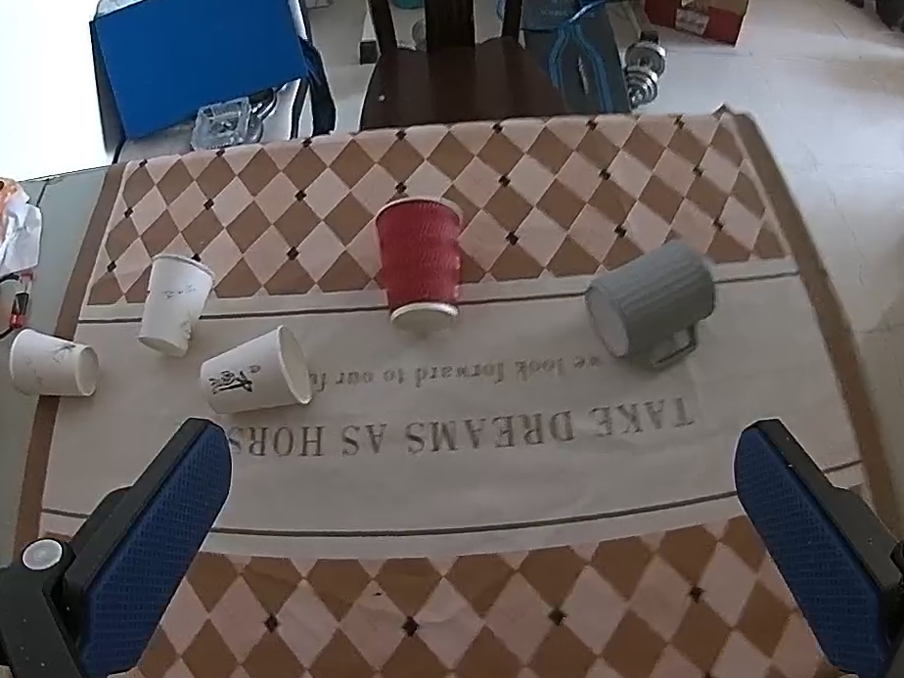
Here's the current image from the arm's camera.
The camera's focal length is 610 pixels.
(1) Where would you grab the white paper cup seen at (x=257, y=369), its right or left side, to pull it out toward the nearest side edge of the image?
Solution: left
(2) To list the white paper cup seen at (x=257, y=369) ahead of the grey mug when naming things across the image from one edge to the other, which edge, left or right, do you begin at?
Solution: left
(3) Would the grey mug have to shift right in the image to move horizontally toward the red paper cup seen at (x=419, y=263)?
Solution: no
